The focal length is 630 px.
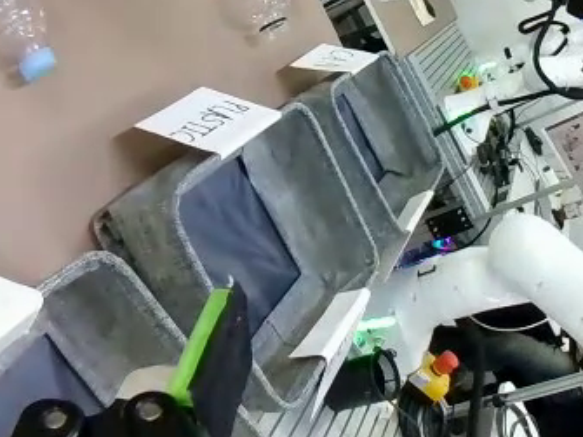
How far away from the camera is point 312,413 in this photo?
93.0 centimetres

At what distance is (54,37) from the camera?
0.558 meters

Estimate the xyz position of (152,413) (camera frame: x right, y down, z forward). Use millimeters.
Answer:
(-24, 33, 103)

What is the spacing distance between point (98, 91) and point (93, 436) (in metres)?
0.533

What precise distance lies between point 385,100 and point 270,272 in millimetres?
437

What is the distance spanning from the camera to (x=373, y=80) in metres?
1.017

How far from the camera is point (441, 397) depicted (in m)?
1.169

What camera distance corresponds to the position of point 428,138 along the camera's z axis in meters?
1.038

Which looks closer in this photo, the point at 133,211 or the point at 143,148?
the point at 133,211

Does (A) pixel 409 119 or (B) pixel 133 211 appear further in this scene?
(A) pixel 409 119

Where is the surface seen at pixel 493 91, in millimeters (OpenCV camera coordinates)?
(694, -435, 2072)

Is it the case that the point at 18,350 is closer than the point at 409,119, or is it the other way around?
the point at 18,350

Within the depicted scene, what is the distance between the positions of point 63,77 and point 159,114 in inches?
3.97

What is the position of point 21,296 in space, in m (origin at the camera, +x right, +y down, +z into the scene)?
(-0.168, 0.051, 0.369)

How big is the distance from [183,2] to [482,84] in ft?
4.977

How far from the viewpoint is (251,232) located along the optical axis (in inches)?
28.10

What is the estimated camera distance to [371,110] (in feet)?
3.394

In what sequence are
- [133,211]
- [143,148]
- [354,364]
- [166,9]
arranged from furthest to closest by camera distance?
[354,364] > [166,9] > [143,148] > [133,211]

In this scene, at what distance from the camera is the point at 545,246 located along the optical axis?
899 millimetres

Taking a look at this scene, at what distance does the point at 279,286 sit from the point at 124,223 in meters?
0.247

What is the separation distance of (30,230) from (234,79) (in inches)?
15.15

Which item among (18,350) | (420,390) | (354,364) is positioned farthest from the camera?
(420,390)

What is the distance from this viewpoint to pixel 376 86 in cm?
101.9
